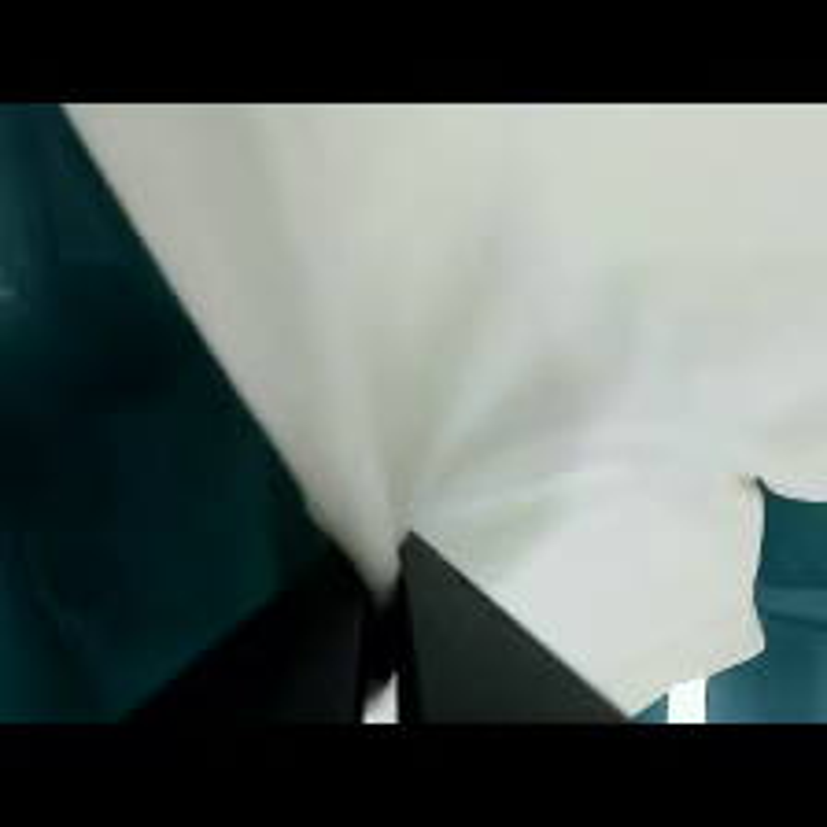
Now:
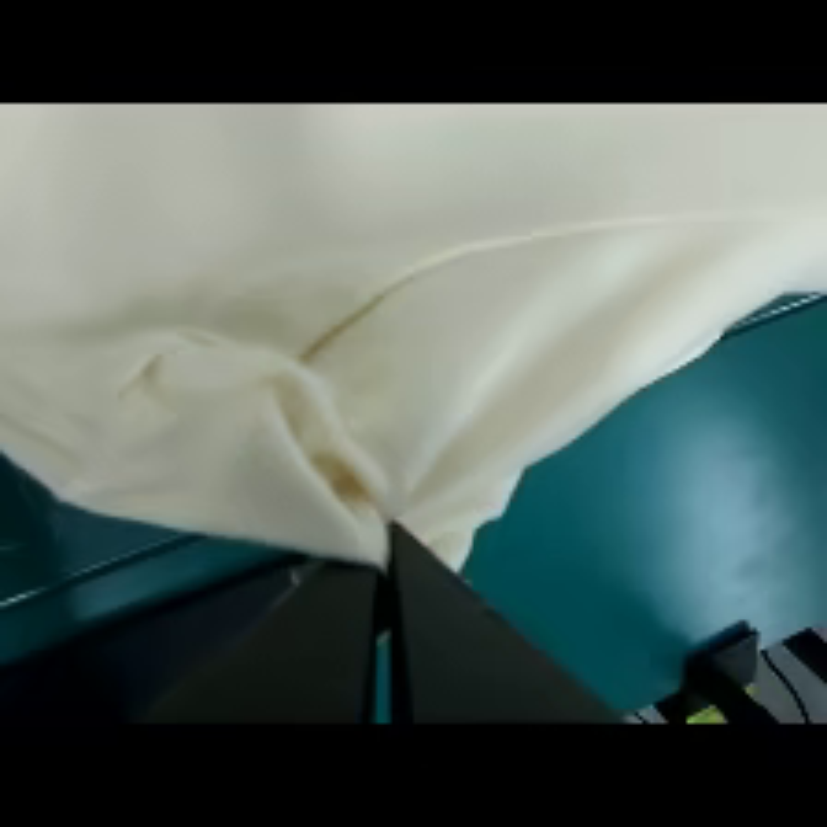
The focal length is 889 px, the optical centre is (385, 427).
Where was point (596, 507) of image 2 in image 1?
out of view
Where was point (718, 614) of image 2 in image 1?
out of view
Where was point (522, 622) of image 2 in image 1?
out of view
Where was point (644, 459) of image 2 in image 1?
out of view
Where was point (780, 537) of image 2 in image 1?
out of view
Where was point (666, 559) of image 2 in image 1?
out of view
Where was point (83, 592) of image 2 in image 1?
out of view
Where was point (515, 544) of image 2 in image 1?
out of view
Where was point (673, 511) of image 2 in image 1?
out of view
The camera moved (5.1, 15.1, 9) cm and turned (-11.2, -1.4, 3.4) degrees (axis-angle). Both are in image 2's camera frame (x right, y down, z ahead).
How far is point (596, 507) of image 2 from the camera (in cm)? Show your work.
Match in image 1: out of view, so can't triangulate
Estimated depth ≈ 35.8 cm
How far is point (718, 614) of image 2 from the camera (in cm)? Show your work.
Match in image 1: out of view, so can't triangulate
Estimated depth ≈ 41.2 cm
